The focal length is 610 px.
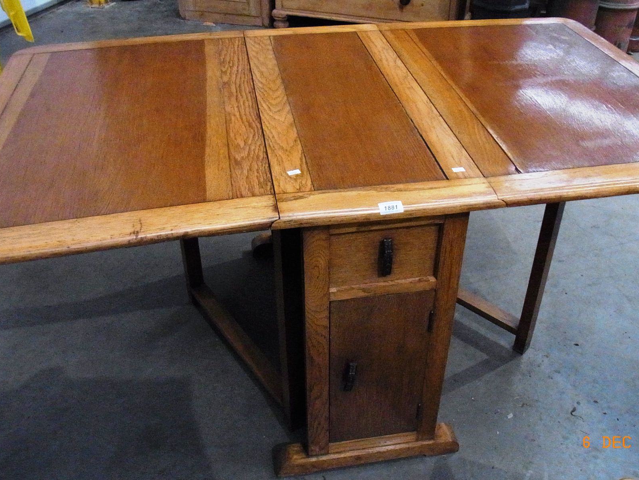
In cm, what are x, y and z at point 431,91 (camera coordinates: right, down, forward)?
(25, -33, 135)

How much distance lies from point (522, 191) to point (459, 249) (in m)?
0.19

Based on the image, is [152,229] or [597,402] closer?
[152,229]

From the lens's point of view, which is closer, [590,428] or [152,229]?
[152,229]

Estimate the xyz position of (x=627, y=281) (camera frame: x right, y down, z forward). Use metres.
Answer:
(1.04, 0.14, 2.03)

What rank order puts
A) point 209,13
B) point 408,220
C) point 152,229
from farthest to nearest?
point 209,13
point 408,220
point 152,229

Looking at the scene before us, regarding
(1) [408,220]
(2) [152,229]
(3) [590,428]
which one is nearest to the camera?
(2) [152,229]

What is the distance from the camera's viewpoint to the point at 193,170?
3.51 feet

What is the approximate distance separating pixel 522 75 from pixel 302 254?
72 cm

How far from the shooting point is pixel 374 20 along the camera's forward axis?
3491 millimetres

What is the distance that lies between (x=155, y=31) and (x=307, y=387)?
3.25 meters

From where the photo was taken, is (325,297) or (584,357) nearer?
(325,297)

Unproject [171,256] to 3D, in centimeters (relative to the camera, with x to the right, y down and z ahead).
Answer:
(-53, 6, 218)

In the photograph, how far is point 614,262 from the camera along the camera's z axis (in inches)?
83.2

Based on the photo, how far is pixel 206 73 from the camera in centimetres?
144

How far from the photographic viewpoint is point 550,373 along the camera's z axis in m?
1.71

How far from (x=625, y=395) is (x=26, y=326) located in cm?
176

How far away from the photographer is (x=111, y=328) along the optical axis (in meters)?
1.87

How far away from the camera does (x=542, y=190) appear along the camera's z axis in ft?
3.34

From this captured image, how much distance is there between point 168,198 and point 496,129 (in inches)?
25.5

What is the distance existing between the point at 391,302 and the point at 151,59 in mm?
850

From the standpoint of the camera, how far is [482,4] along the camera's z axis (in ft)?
9.95

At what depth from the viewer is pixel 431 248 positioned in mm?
1157
